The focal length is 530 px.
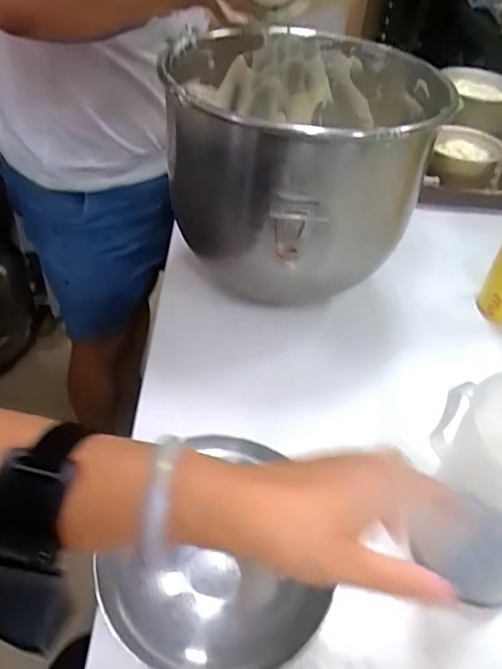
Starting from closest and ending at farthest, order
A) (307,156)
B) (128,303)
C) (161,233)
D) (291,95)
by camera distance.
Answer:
(307,156) < (291,95) < (161,233) < (128,303)

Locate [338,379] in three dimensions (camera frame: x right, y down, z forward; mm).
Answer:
(127, 65, 776)

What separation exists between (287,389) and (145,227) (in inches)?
17.86

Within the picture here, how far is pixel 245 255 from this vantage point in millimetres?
693

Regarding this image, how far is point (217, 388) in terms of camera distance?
783 millimetres

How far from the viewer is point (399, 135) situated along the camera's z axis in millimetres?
528

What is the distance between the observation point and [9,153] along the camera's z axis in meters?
1.132

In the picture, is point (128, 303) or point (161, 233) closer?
point (161, 233)

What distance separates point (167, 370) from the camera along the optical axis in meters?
0.770

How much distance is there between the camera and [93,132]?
0.982 meters

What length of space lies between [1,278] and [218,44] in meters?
1.124

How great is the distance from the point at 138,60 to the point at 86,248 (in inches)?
13.88

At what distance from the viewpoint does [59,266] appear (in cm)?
107.0

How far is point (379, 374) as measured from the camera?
30.25 inches

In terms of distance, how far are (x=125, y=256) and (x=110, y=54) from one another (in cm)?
36.3

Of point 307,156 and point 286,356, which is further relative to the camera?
point 286,356

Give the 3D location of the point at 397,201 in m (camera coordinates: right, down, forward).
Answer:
(0.175, -0.158, 0.633)

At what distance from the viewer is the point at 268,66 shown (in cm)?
75.9

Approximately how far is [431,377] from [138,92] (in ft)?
2.440

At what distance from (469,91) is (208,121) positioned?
91.9cm

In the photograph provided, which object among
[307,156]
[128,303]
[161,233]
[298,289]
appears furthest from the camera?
[128,303]

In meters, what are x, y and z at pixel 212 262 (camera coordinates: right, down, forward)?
(-0.054, -0.103, 0.754)
